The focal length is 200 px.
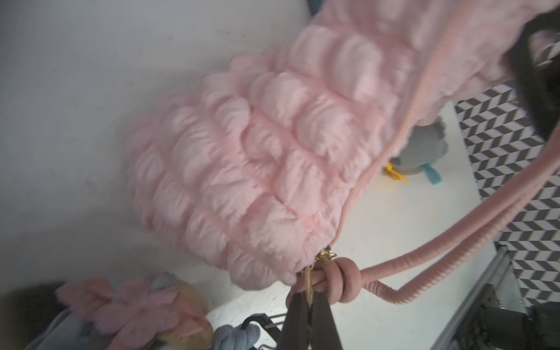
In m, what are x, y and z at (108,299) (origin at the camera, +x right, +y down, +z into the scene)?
(-0.098, 0.060, 0.106)

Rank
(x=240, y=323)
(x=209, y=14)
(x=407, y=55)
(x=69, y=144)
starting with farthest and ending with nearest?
(x=209, y=14)
(x=240, y=323)
(x=69, y=144)
(x=407, y=55)

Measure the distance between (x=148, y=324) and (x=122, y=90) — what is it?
0.471 feet

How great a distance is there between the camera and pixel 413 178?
0.35 m

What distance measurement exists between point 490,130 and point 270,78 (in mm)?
691

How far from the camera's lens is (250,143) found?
3.12 inches

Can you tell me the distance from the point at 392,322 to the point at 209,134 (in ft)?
0.98

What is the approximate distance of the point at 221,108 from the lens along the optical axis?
82 millimetres

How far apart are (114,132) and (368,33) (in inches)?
6.39

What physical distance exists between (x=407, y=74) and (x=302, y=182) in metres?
0.06

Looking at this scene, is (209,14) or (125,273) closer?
(125,273)

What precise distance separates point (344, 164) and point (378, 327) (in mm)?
245

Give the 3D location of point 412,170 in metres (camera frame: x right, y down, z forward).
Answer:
(0.188, -0.016, 0.300)

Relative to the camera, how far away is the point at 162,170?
9.0cm

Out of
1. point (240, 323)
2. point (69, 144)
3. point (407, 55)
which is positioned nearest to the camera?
point (407, 55)

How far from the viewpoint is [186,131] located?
8.2 cm

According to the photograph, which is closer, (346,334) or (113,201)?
(113,201)

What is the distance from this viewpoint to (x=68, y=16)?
5.23 inches

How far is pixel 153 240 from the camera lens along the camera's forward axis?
13.4 cm

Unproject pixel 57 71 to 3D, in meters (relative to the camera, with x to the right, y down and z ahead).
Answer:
(-0.147, -0.065, 0.124)

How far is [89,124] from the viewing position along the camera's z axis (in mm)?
128

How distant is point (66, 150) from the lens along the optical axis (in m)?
0.12

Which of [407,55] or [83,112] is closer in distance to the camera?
[407,55]
